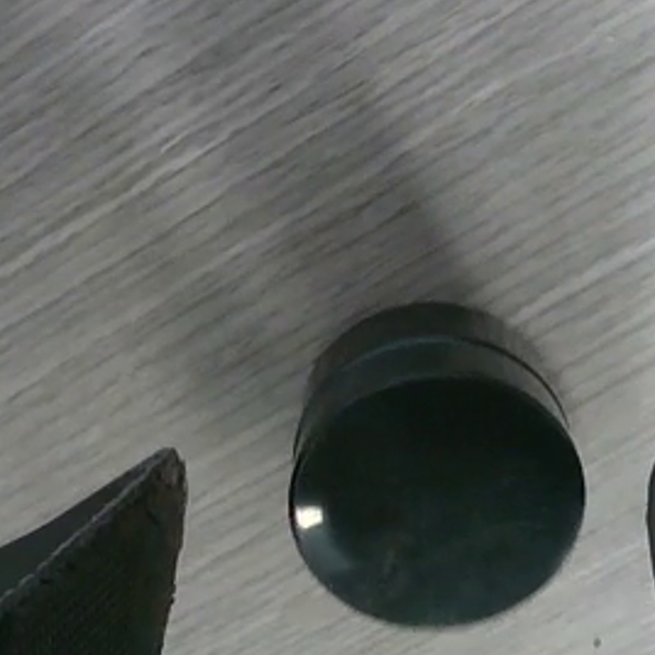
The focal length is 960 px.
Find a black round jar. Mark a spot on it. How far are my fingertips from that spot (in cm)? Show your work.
Where the fingertips would meet: at (425, 472), depth: about 14.9 cm
Black round jar: at (441, 509), depth: about 14.3 cm
Ahead = object depth - fingertip depth = 14.3 - 14.9 = -0.6 cm
Right of the fingertips: about 0.2 cm
Down from the fingertips: about 0.5 cm
Total distance = sqrt(ahead^2 + right^2 + down^2) = sqrt((-0.6)^2 + 0.2^2 + 0.5^2) = 0.8 cm
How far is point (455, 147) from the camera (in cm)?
15.6
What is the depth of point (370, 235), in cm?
16.1
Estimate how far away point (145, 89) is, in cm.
15.0
